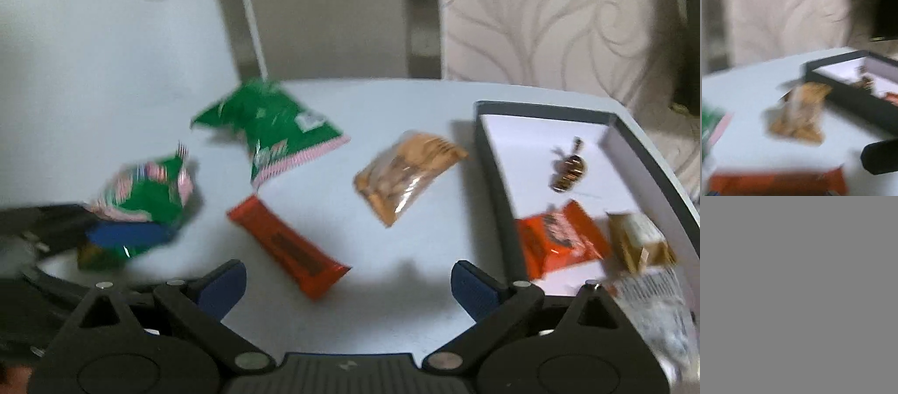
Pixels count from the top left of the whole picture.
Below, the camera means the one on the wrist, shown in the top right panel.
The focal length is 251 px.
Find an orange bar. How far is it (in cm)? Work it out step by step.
Pixel: (779, 184)
Edge pixels: (709, 184), (845, 180)
Span in pixels = √((845 − 709)² + (184 − 180)²) = 136 px
Actual span ≈ 11.8 cm
Depth = focal length × actual span ÷ span in pixels = 251 × 11.8 ÷ 136 = 21.8 cm
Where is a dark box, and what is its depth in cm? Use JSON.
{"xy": [864, 105], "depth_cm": 29.3}
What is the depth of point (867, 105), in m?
0.288
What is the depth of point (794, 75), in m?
0.434
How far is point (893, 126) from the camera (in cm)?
26.6
